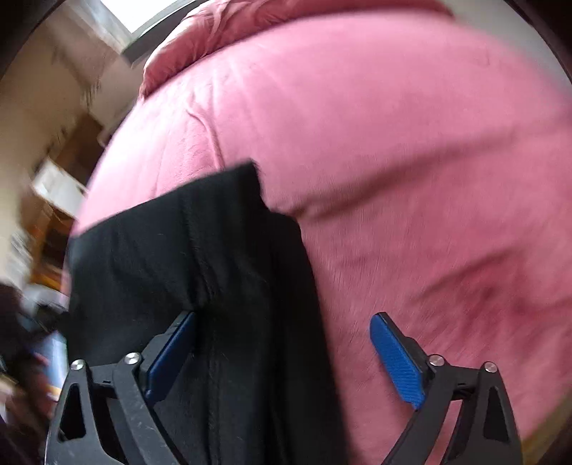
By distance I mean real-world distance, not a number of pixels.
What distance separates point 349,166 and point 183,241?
0.134 metres

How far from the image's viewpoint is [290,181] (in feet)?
0.574

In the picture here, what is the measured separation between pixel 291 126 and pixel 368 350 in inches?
8.35

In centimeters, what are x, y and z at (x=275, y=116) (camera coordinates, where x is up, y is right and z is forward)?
(15.2, -0.9, 22.1)

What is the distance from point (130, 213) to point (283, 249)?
112 mm

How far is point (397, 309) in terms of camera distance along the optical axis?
11.4cm

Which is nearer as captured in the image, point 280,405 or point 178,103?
point 280,405

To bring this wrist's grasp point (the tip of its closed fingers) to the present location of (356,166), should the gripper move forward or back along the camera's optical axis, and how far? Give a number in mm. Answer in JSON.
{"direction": "forward", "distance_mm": 30}

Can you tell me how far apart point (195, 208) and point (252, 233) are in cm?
3.5

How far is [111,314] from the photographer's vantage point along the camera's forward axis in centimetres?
12.6

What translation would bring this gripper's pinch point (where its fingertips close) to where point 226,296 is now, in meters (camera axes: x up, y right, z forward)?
(0.010, -0.032, -0.011)

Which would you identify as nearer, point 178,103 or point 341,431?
point 341,431

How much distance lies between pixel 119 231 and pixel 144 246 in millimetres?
32

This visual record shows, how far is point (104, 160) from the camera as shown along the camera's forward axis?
0.523m

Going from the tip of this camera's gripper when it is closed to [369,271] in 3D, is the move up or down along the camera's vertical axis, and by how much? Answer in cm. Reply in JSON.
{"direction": "up", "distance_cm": 2.2}

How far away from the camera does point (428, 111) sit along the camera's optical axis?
0.156m

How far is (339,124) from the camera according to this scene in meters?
0.184

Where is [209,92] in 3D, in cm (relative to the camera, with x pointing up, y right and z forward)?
(31.8, -15.0, 34.6)

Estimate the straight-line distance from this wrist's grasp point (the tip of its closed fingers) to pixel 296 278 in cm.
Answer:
2.1

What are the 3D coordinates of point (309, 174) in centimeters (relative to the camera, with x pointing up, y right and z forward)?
(6.0, 2.1, 17.2)

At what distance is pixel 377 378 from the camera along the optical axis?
0.340 ft

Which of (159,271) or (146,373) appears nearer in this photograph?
(146,373)

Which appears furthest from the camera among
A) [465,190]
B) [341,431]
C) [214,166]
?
[214,166]

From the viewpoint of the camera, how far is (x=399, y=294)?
118 mm

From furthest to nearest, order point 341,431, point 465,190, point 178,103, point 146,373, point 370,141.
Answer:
point 178,103 → point 370,141 → point 465,190 → point 341,431 → point 146,373

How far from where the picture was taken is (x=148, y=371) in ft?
0.205

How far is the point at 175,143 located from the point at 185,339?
309 mm
